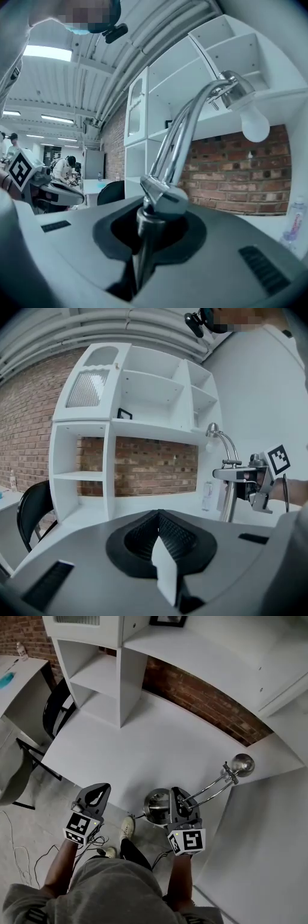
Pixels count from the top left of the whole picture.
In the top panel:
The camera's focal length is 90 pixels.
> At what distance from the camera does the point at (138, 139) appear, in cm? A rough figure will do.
55
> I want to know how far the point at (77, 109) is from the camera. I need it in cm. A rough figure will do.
227
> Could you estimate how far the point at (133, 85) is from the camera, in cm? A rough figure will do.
71
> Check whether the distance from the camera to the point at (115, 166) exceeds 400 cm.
no
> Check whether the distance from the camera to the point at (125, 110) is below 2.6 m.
yes
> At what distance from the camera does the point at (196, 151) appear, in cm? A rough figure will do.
58
